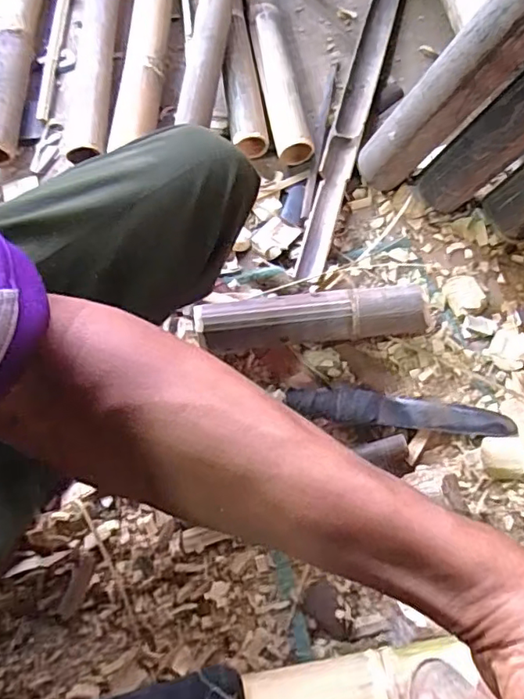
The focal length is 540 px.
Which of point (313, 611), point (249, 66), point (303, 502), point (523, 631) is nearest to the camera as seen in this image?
point (523, 631)

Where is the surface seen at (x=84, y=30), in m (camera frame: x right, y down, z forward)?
(-0.278, -0.497, 0.814)

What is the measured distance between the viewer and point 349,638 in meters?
0.566

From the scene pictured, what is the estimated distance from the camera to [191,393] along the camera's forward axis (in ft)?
0.867

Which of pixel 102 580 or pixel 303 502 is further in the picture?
pixel 102 580

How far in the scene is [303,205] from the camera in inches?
27.51

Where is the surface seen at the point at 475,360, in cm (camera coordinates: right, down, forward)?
(25.4, 1.1, 63.4)

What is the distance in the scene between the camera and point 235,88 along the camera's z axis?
70.8cm

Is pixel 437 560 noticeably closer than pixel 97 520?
Yes

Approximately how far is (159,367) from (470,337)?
0.481m

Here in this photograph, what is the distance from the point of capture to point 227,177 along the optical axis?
1.458ft

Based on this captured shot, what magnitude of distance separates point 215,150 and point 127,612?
440mm

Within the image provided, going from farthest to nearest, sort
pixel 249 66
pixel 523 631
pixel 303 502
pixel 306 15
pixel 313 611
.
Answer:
pixel 306 15, pixel 249 66, pixel 313 611, pixel 303 502, pixel 523 631

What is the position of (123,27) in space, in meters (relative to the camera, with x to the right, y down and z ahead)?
(-0.210, -0.487, 0.782)

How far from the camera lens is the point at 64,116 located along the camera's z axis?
0.759 m

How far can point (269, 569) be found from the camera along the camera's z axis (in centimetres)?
59.0

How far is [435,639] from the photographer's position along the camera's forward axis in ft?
1.646

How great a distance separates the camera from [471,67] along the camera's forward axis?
1.668ft

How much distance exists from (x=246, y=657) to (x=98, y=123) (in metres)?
0.660

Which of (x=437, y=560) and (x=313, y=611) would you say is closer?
(x=437, y=560)

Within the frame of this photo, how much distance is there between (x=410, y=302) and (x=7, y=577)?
47.5 centimetres

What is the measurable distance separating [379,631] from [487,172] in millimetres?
500

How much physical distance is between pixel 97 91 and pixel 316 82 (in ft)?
1.058
